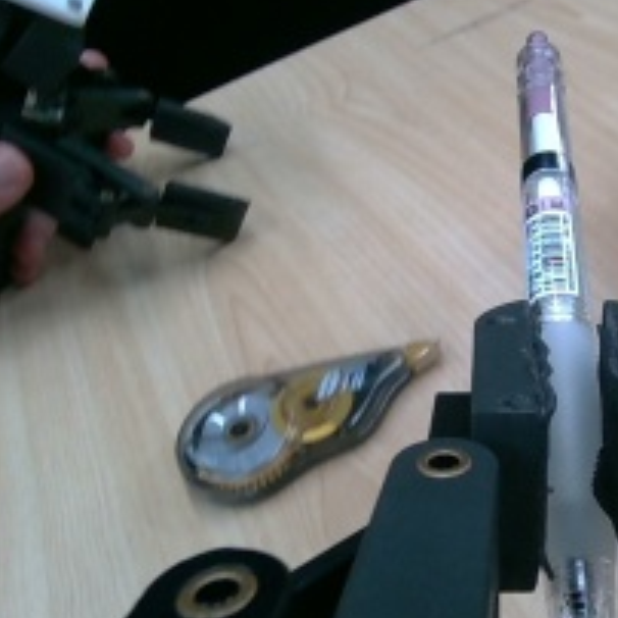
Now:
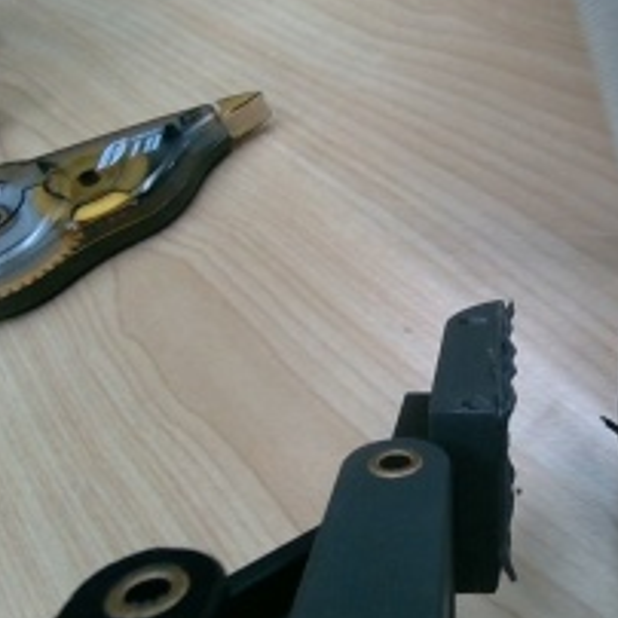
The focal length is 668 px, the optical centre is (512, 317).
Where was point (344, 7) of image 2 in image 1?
[504, 245]
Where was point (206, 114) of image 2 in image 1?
[397, 358]
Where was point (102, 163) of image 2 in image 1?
[321, 392]
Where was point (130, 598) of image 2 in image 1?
on the gripper
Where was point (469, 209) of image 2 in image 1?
hidden
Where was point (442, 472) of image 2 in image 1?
on the gripper
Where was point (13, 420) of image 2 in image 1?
hidden
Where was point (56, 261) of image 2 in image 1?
[284, 469]
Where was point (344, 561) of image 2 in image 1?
on the gripper
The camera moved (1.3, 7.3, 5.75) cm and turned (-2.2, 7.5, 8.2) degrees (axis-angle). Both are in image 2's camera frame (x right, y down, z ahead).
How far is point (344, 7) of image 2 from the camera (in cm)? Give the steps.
In image 1: (504, 245)
Lens distortion: small
With the camera's turn undone = (504, 245) rotated by (2.2, -7.5, -8.2) degrees = (404, 226)
Disparity in y = 226 − 7 = 219 px
Pixels from centre = 226 − 317 = -91 px
Depth = (focal length × move down − pixels from centre × move ahead) / disparity = (668 × 7.3 − (-91) × 5.75) / 219 = (4876.4 − (-523.25)) / 219 = 5399.65 / 219 = 24.7 cm
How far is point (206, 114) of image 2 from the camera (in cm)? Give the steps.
In image 1: (397, 358)
Lens distortion: small
With the camera's turn undone = (397, 358) rotated by (2.2, -7.5, -8.2) degrees = (310, 356)
Disparity in y = 356 − 114 = 242 px
Pixels from centre = 356 − 317 = 39 px
Depth = (focal length × move down − pixels from centre × move ahead) / disparity = (668 × 7.3 − 39 × 5.75) / 242 = (4876.4 − 224.25) / 242 = 4652.15 / 242 = 19.2 cm
